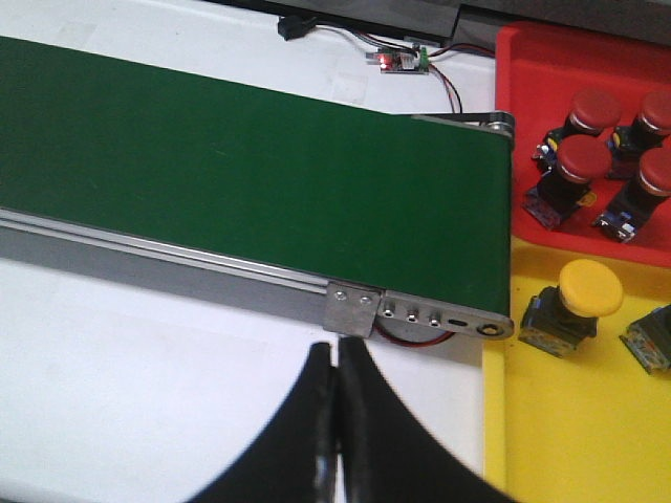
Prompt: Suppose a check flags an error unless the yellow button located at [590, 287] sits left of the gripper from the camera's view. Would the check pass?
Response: No

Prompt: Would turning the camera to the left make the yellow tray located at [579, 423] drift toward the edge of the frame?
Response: Yes

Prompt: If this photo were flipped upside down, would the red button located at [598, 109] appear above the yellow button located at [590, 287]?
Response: No

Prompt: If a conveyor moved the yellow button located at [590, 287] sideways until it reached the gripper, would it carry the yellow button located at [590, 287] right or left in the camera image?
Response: Left

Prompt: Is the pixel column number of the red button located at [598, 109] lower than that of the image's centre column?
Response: No

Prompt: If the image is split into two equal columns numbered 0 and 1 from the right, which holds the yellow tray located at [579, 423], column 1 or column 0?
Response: Column 0

